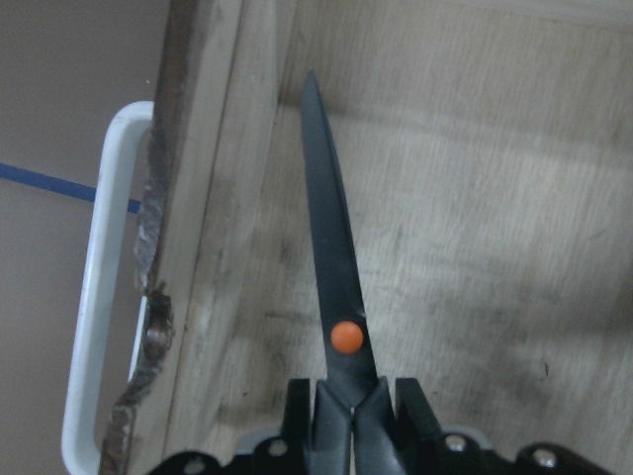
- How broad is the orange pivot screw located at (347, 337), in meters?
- The orange pivot screw located at (347, 337): about 0.010 m.
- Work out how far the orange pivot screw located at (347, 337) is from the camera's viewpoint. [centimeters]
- 14.3 cm, roughly.
